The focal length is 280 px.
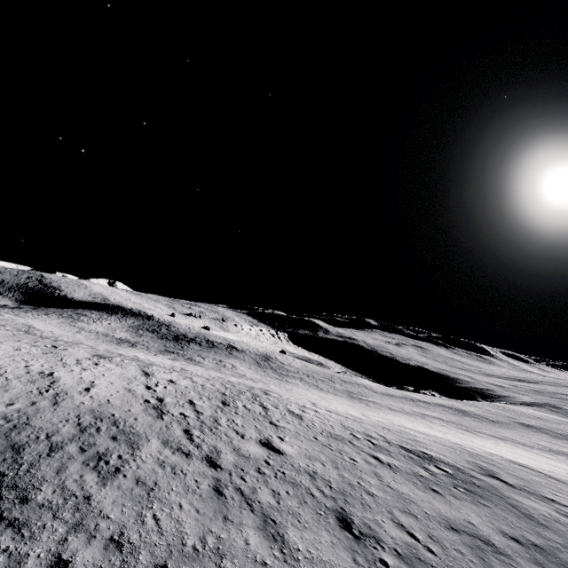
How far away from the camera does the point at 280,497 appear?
30.8 feet

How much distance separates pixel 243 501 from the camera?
881 cm

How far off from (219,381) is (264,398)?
209 inches

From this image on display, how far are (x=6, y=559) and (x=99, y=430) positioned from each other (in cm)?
547

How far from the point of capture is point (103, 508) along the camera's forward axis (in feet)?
24.4

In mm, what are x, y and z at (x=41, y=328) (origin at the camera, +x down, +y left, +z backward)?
(7156, 38755, -45344)

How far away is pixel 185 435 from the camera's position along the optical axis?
39.5 ft

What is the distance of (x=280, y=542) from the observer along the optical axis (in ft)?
24.8

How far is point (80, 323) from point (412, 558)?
2776 inches

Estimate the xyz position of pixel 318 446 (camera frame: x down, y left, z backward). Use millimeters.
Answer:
(7983, -1675, -13922)

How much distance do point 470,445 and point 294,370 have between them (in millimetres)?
37755

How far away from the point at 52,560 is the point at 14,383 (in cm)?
1064

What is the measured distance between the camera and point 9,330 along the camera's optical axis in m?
36.7

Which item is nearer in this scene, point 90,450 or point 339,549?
point 339,549

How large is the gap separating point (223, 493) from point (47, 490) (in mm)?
4772

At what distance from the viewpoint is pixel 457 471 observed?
14.7 meters

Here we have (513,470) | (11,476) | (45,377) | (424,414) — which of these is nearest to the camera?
(11,476)

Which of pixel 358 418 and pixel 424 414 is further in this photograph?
pixel 424 414

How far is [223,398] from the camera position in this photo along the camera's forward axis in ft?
59.6

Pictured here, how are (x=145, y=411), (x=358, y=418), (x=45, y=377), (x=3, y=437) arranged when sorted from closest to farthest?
(x=3, y=437) < (x=145, y=411) < (x=45, y=377) < (x=358, y=418)

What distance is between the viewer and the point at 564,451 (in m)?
33.8

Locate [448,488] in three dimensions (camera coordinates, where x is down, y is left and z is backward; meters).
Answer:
(8.95, -7.20, -12.42)

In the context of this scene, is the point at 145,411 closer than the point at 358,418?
Yes
